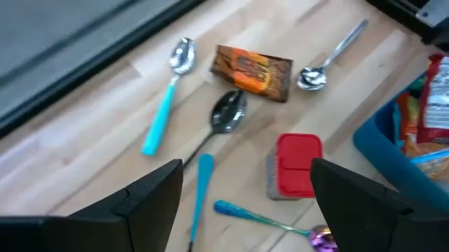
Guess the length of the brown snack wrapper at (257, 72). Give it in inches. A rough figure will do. Approx. 5 inches
